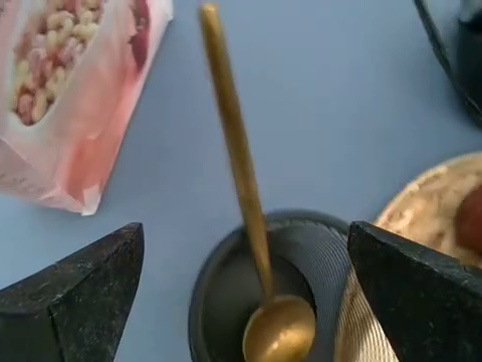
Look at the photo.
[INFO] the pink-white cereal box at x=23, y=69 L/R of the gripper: Left.
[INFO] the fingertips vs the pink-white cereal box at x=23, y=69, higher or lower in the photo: Lower.
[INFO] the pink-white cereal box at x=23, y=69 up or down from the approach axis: Up.
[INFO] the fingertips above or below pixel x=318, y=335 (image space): Above.
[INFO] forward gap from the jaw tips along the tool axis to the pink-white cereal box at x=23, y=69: 3.3 centimeters.
